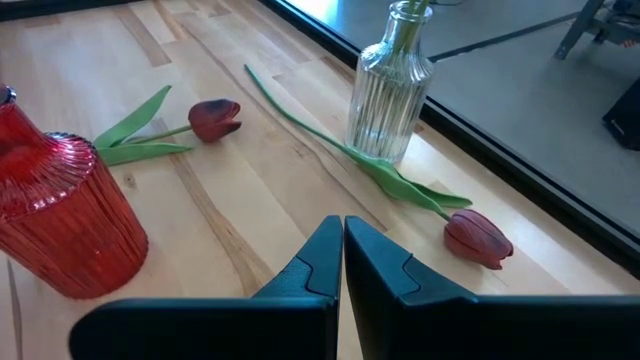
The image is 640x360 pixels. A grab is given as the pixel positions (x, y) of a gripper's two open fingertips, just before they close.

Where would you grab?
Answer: [[169, 137], [261, 120]]

